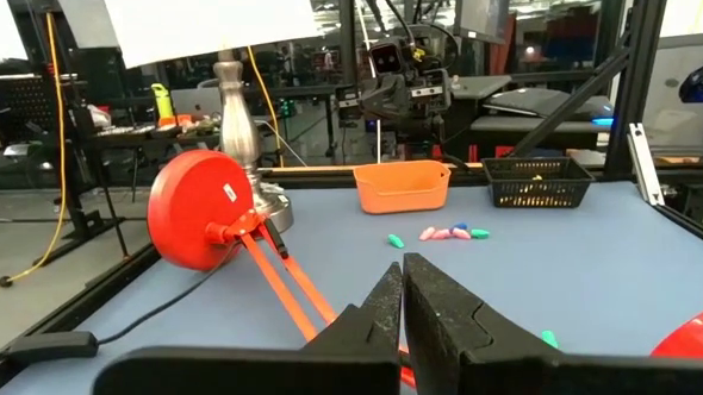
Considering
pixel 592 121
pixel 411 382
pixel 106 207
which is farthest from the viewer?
pixel 106 207

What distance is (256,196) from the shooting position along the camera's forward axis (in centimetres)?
59.5

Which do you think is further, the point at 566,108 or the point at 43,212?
the point at 43,212

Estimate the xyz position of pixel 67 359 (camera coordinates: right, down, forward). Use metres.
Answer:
(-0.256, 0.147, 0.343)

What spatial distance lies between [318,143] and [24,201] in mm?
2813

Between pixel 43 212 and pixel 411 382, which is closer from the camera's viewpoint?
pixel 411 382

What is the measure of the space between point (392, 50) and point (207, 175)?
316 millimetres

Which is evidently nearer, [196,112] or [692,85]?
[692,85]

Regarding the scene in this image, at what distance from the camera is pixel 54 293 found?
2.099m

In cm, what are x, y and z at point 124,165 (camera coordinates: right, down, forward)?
(-206.5, -28.6, 351.1)

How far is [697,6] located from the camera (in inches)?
88.88

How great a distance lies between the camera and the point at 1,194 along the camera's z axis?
12.505ft

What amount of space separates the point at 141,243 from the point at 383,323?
2.994 metres

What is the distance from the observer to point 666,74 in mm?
1195

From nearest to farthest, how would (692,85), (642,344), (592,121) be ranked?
(642,344) → (692,85) → (592,121)

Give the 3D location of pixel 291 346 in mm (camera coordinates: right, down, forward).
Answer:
(-54, 135, 346)

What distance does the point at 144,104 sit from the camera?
9.995 ft

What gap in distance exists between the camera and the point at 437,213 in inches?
24.21

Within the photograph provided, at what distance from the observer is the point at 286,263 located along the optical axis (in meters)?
0.390

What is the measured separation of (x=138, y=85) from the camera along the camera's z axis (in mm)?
3206

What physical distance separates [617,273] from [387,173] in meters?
0.381

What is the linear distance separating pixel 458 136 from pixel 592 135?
0.316m

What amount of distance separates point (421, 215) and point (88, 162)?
118.58 inches
